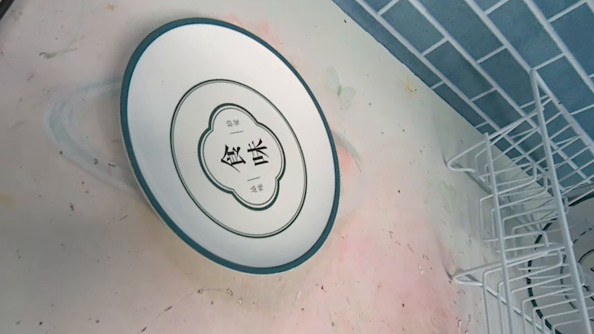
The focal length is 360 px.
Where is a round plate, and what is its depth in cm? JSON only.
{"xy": [231, 150], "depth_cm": 27.3}
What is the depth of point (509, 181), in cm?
57.1
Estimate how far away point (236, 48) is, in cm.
29.1
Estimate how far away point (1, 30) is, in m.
0.203
